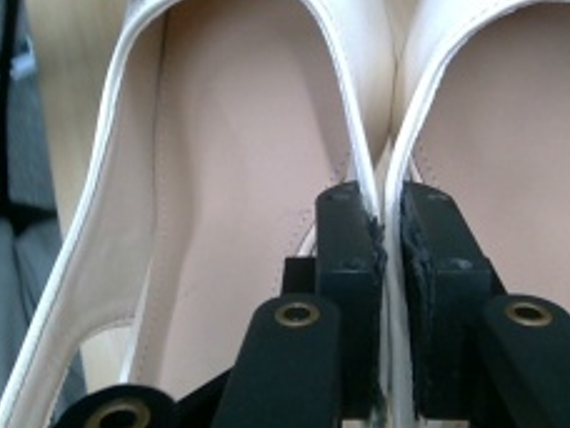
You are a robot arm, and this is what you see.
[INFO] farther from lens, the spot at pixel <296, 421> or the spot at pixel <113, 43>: The spot at pixel <113, 43>.
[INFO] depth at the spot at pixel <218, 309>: 18.1 cm.
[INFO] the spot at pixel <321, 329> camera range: 6.7 cm.
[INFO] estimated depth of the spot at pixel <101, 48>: 43.9 cm.
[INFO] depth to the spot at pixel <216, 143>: 17.5 cm.
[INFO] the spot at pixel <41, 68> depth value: 45.2 cm.
